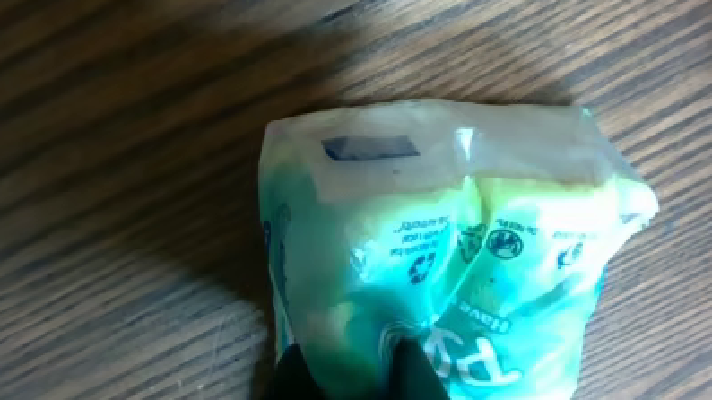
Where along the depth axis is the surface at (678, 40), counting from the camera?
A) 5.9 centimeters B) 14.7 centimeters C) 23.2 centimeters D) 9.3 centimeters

D

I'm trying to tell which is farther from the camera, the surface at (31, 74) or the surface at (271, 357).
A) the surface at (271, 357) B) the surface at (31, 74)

A

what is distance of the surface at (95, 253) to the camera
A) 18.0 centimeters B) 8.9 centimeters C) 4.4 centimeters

B

